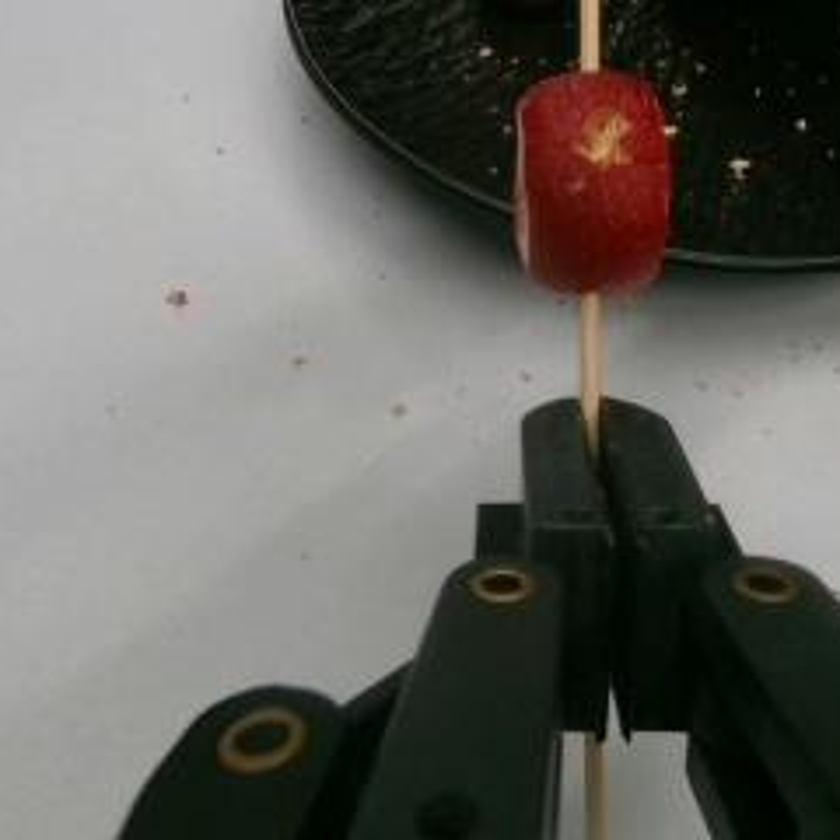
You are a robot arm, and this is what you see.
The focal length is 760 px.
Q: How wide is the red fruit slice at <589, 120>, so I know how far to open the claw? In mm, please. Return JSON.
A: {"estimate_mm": 18}
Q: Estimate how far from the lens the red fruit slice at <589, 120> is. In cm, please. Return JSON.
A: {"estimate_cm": 8.1}
